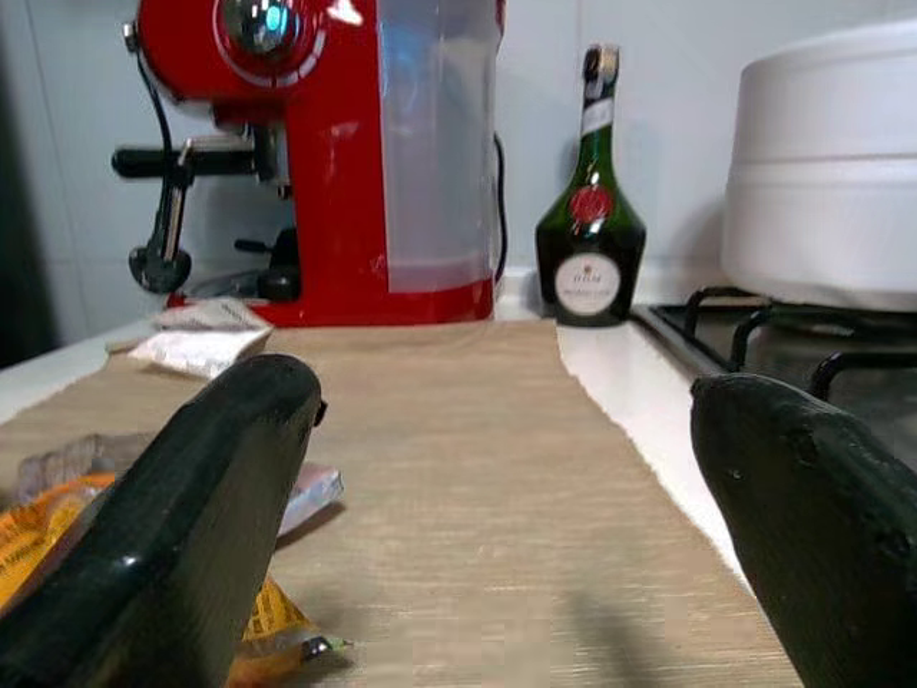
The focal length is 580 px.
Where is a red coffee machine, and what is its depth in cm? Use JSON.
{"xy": [351, 103], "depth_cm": 38.8}
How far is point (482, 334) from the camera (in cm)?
42.0
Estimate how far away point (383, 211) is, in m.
0.40
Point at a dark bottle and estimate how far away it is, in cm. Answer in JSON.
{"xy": [591, 237], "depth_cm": 49.3}
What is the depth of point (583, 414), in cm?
30.2
